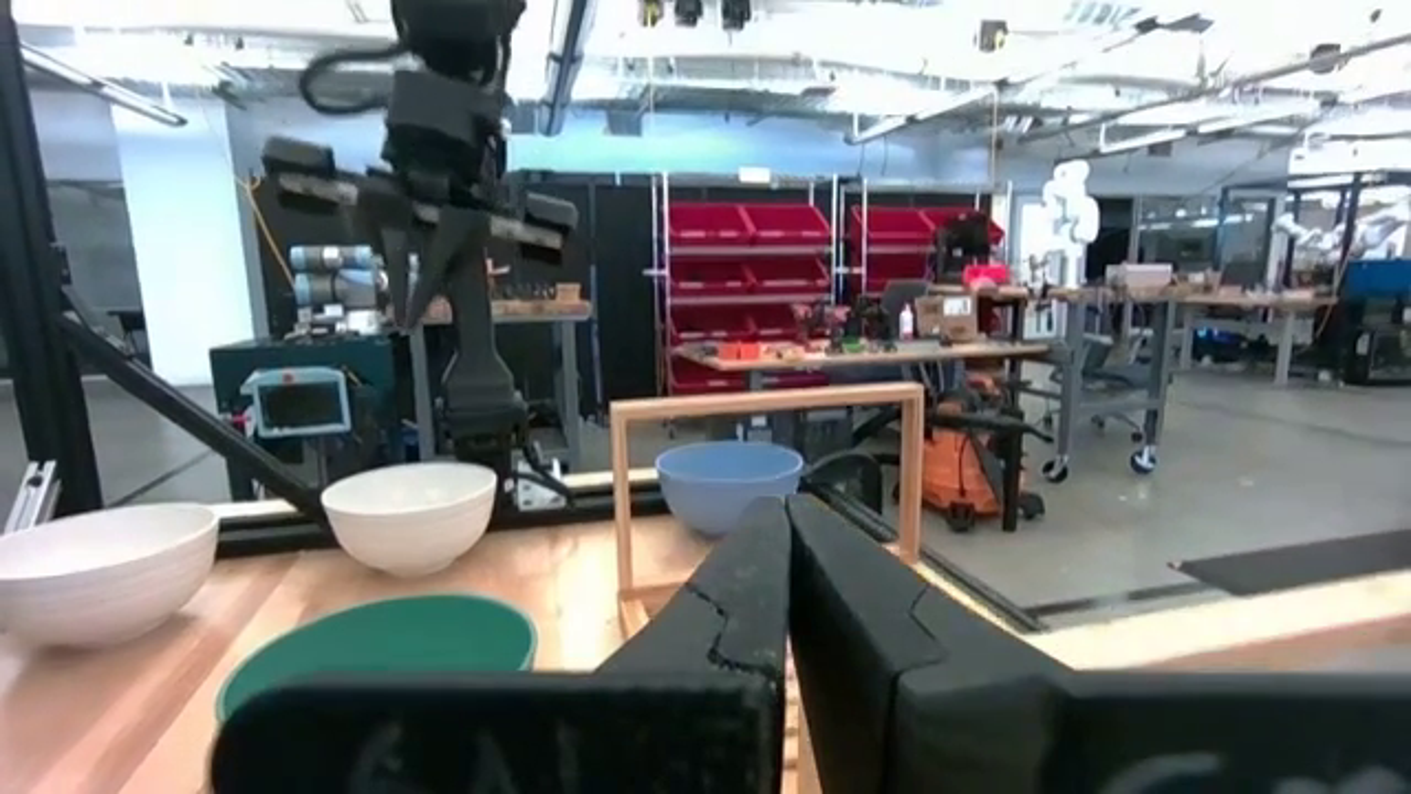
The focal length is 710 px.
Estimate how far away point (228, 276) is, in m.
4.645
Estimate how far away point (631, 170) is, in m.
5.059
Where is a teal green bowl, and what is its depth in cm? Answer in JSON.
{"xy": [413, 636], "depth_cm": 43.0}
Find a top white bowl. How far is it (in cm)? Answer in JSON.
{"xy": [104, 570], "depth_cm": 47.5}
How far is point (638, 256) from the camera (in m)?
4.495
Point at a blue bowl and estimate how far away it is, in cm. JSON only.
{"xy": [717, 497], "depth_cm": 67.4}
